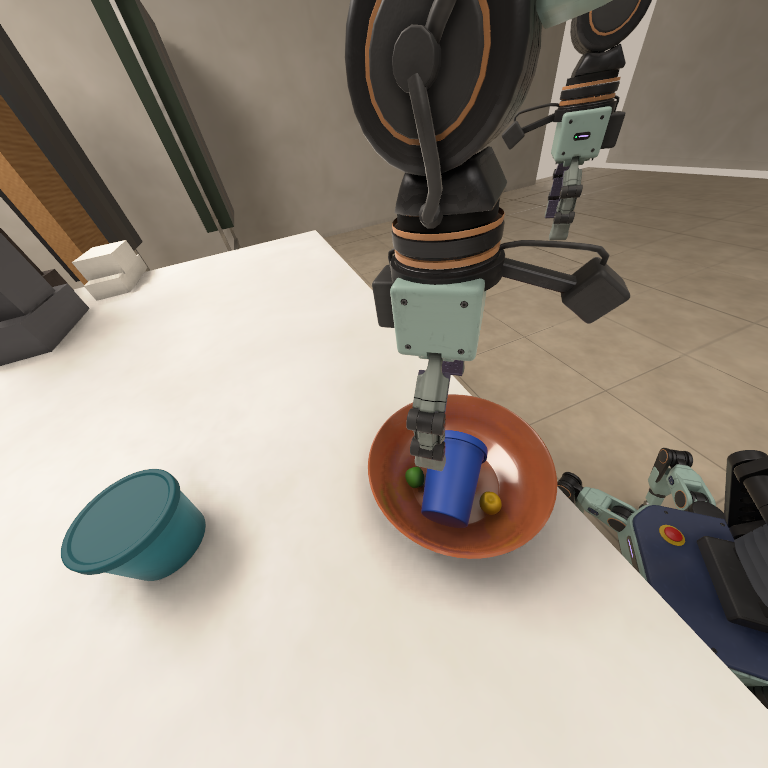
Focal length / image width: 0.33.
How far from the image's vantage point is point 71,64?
2.459 metres

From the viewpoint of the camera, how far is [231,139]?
3.089 metres

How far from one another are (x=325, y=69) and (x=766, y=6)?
5.080 metres

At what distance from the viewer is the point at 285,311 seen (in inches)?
27.57

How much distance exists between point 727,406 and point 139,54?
3.907m

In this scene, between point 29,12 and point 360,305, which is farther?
point 29,12

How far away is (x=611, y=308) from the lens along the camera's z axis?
0.157 m

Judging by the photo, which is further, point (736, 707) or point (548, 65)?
point (548, 65)

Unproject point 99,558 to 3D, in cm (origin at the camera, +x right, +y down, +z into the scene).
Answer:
(-24.0, 14.7, 24.2)

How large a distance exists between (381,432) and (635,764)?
283 millimetres

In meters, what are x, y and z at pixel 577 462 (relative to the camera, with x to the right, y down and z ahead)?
(0.783, 0.318, 1.160)

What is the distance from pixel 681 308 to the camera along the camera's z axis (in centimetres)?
180.8

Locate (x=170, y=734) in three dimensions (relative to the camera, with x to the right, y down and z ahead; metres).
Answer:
(-0.159, 0.261, 0.213)

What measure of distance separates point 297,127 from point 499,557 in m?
4.385

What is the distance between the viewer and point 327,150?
11.311ft

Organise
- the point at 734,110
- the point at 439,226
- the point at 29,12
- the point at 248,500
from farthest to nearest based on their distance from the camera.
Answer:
the point at 734,110, the point at 29,12, the point at 248,500, the point at 439,226

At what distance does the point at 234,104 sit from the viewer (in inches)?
116.00

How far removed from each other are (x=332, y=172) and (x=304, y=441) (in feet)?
13.908

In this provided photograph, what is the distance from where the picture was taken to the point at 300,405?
0.453 m

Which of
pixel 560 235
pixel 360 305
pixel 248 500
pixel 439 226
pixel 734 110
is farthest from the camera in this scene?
pixel 734 110

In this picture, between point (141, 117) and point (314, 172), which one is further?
point (314, 172)

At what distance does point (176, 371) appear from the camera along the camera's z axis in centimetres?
56.9

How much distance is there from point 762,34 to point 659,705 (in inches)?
268.30
